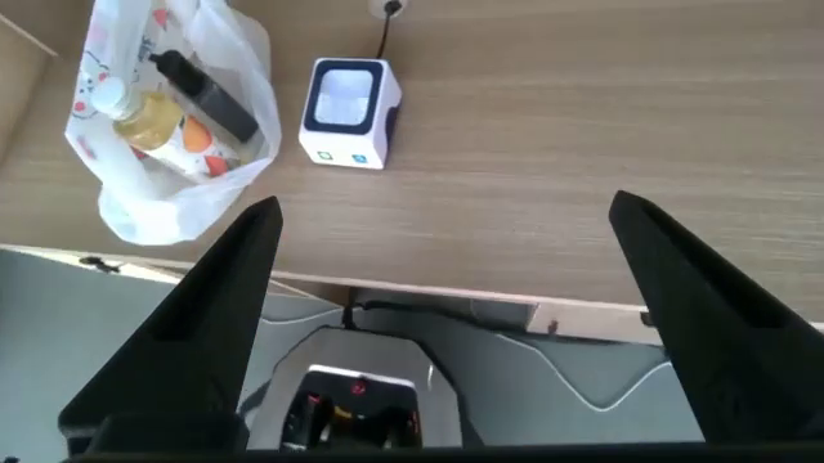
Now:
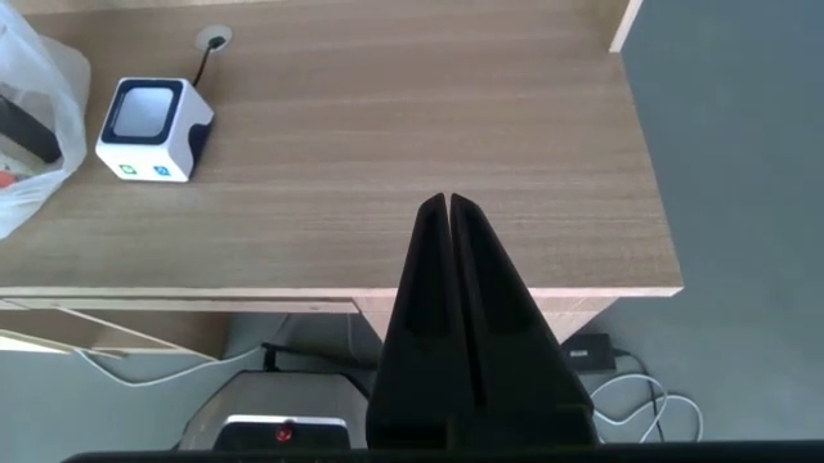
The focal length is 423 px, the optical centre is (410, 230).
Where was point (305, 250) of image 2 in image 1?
[512, 252]
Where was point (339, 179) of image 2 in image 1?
[543, 174]
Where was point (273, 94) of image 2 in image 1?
[461, 71]
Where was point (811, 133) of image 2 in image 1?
out of view
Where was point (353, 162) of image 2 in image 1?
[558, 155]
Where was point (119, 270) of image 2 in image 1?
[324, 259]
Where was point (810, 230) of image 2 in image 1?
out of view
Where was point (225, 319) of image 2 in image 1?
hidden
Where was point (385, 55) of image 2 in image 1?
[588, 24]
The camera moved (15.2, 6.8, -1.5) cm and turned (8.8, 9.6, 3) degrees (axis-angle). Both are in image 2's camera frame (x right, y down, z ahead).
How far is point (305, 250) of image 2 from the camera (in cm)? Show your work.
In image 1: (512, 252)
Lens distortion: small
Without the rotation = (512, 252) rotated by (-8.8, -9.6, -3) degrees = (443, 313)
Shift in x = 443 - 305 = 138 px
Pixels from centre = 443 - 410 = 33 px
Depth = (focal length * move right - pixels from centre * move ahead) / shift = (423 * 15.2 - 33 * (-1.5)) / 138 = (6429.6 - (-49.5)) / 138 = 6479.1 / 138 = 47.0 cm
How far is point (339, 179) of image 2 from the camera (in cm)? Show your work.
In image 1: (543, 174)
Lens distortion: small
Without the rotation = (543, 174) rotated by (-8.8, -9.6, -3) degrees = (466, 236)
Shift in x = 466 - 339 = 127 px
Pixels from centre = 466 - 410 = 56 px
Depth = (focal length * move right - pixels from centre * move ahead) / shift = (423 * 15.2 - 56 * (-1.5)) / 127 = (6429.6 - (-84)) / 127 = 6513.6 / 127 = 51.3 cm
